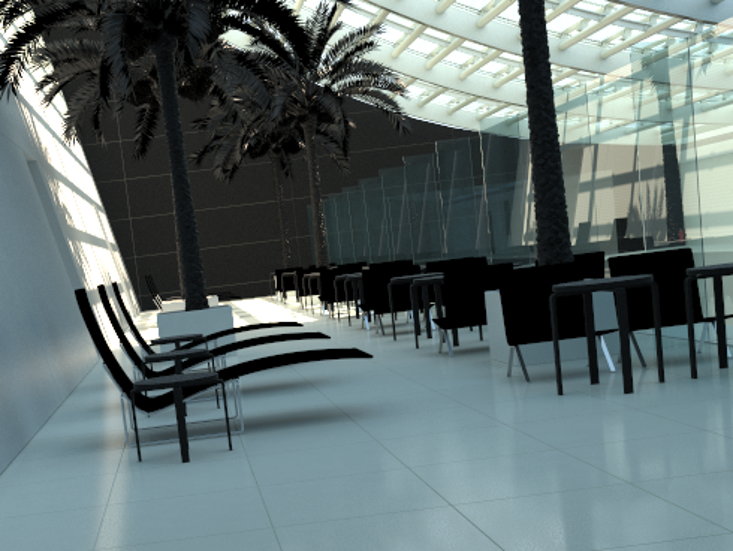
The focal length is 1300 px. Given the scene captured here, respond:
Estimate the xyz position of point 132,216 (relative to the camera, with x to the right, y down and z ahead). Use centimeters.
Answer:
(-749, -188, 4170)

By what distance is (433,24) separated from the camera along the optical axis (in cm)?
3015

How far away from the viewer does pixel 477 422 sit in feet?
27.9

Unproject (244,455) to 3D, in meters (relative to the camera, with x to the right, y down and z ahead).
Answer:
(-0.76, 1.13, 8.11)

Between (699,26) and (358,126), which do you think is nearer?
(699,26)

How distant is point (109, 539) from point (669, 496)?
2.51 meters

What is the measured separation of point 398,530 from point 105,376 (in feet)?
36.0

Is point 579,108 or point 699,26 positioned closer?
point 579,108

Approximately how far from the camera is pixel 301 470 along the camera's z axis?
7.31 m

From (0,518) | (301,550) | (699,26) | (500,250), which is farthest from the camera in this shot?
(699,26)

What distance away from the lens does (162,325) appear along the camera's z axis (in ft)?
55.5

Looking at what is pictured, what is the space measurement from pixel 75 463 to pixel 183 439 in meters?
0.96

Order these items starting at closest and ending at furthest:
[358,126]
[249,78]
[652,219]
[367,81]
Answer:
1. [652,219]
2. [249,78]
3. [367,81]
4. [358,126]

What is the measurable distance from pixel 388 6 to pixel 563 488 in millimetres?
24884

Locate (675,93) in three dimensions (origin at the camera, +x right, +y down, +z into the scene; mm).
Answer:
(2636, -1530, 11921)

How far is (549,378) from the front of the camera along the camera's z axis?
1060cm

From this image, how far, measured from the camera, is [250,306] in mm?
35008

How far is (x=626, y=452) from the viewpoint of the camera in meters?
6.85

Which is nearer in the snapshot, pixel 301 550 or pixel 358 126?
pixel 301 550

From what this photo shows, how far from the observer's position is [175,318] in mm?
16950

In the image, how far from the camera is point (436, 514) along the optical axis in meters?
5.77

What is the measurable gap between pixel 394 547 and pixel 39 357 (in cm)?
803

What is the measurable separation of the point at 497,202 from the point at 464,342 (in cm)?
300
